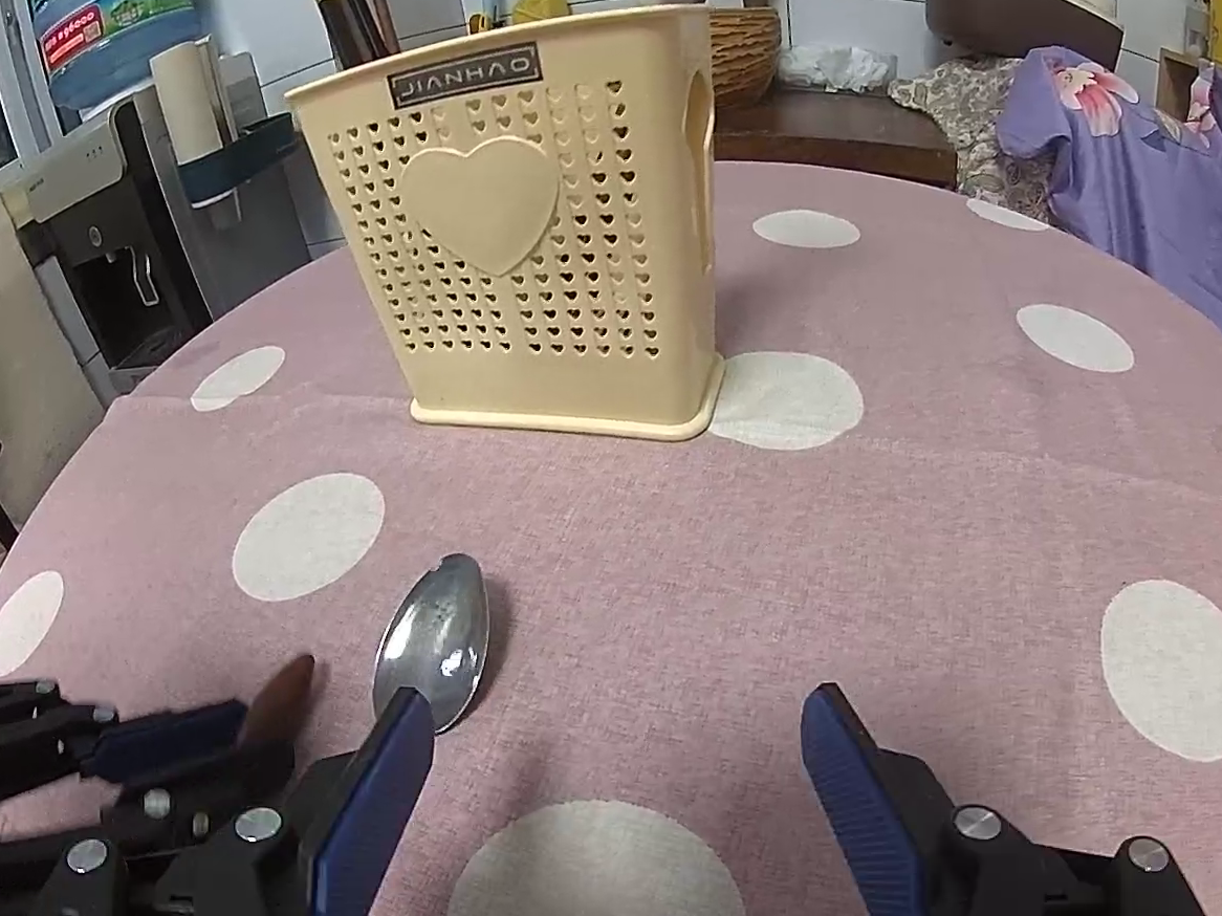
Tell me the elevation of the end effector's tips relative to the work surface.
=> The drop is 1.4 in.
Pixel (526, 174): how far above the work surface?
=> It's 4.2 in up.
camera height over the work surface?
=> The camera is at 6.1 in.
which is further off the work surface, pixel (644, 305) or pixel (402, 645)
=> It's pixel (644, 305).
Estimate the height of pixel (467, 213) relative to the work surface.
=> Its height is 3.7 in.
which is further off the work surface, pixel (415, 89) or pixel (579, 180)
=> It's pixel (415, 89).
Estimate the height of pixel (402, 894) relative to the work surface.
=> It's 0.0 in up.
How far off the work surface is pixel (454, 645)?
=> Its height is 0.6 in.
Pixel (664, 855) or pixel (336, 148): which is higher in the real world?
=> It's pixel (336, 148).
